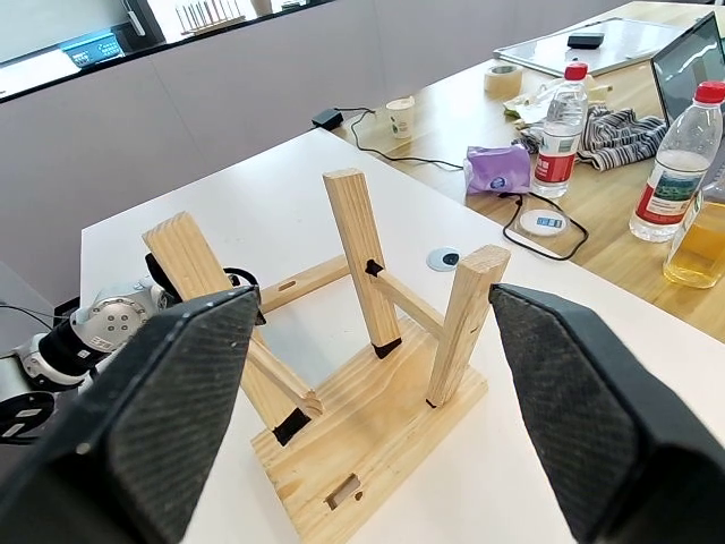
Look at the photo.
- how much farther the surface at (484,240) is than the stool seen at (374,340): 0.174 meters
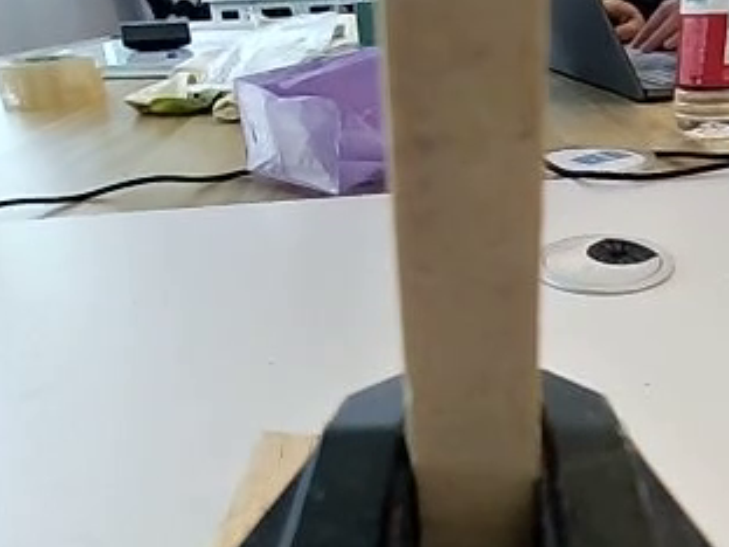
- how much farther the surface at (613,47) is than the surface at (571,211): 0.314 meters
